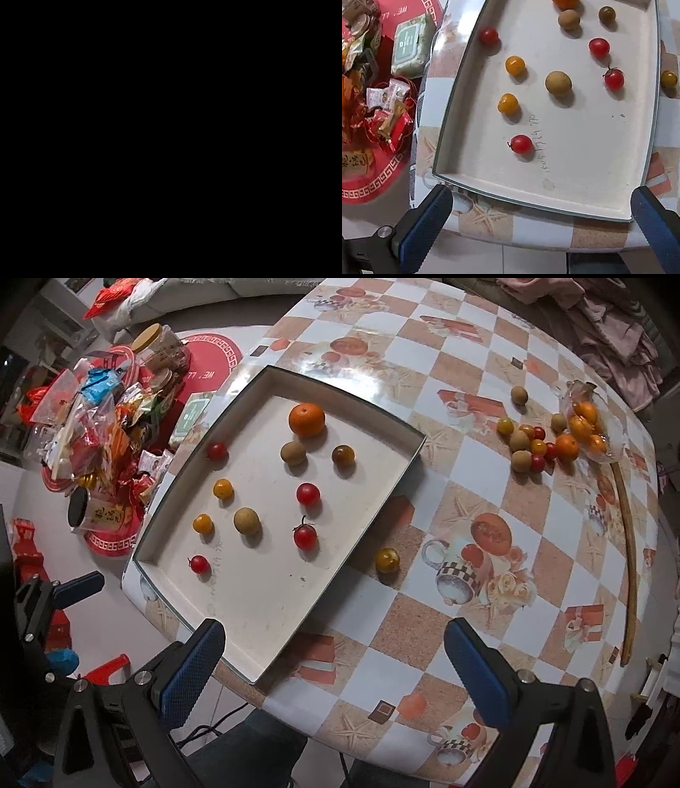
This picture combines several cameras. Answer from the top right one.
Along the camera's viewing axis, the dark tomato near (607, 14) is 8 in out.
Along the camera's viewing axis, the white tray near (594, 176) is 8 in out.
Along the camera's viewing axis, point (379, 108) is 17 in out.
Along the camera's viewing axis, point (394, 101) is 17 in out.
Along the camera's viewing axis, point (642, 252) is 27 in out.
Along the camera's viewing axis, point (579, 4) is 9 in out.
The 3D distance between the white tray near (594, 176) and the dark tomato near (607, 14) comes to 8 in.
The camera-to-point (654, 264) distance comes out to 26 in.
